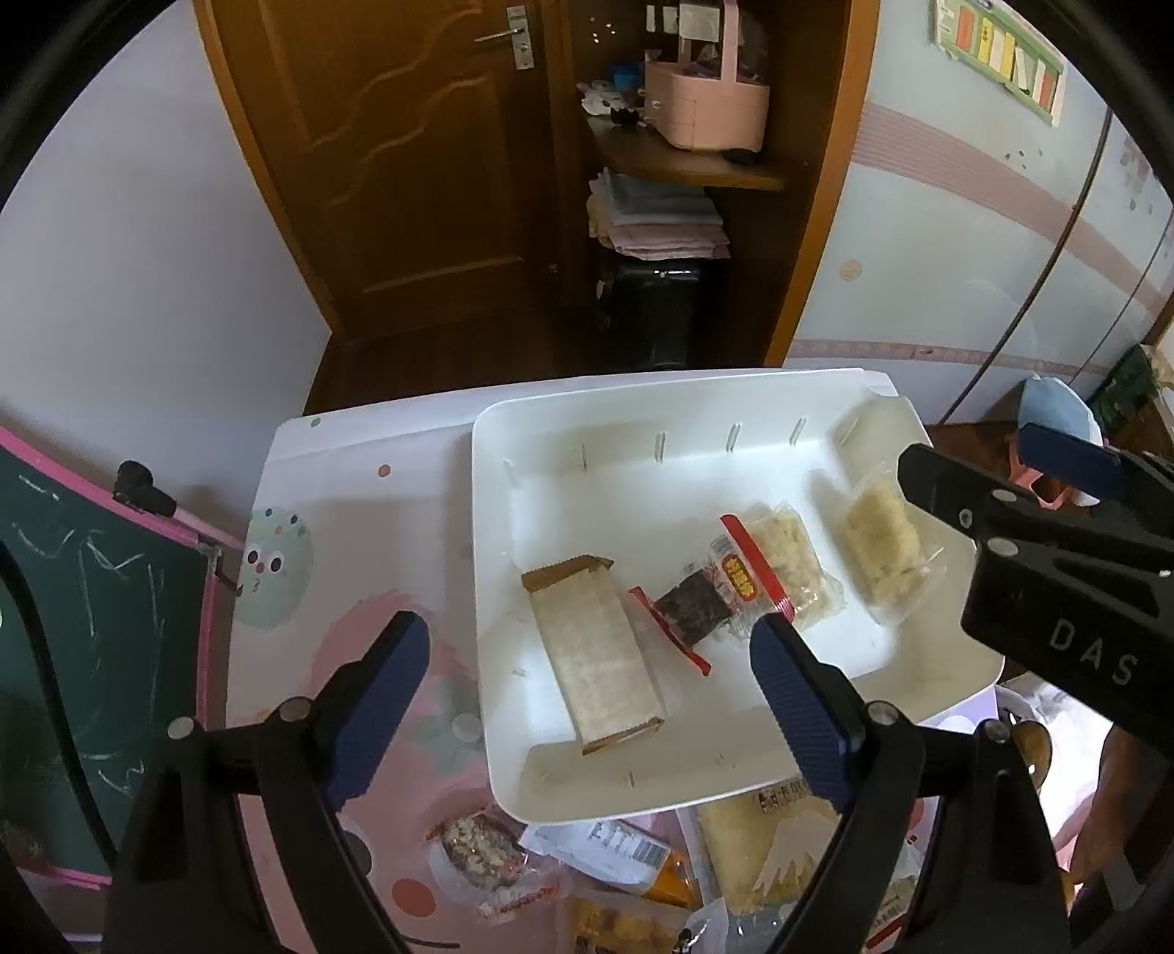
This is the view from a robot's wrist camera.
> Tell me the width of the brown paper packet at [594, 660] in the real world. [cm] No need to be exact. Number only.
6
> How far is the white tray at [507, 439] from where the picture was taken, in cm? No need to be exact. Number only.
30
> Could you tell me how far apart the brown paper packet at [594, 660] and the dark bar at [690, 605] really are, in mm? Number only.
70
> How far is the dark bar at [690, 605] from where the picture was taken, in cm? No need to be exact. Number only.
28
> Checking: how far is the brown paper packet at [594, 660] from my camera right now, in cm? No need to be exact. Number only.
27
